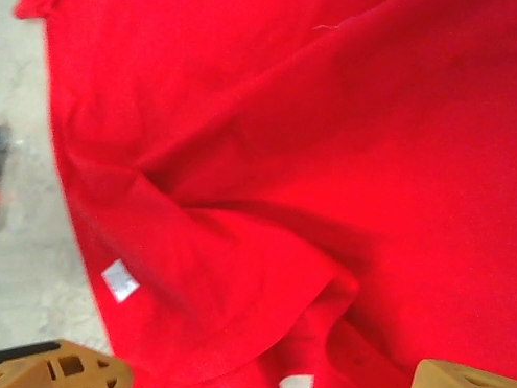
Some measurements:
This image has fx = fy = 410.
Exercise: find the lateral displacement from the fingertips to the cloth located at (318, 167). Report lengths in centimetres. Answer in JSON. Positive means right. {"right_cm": 4.3}
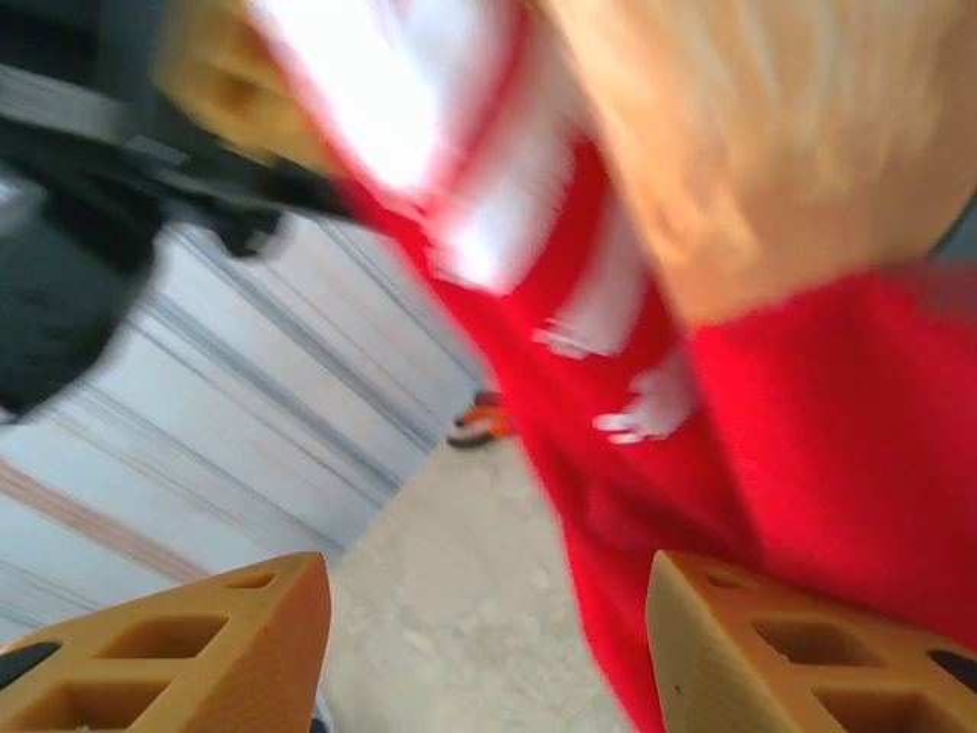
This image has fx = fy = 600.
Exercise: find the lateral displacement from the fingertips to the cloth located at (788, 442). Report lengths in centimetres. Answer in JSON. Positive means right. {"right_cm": 3.2}
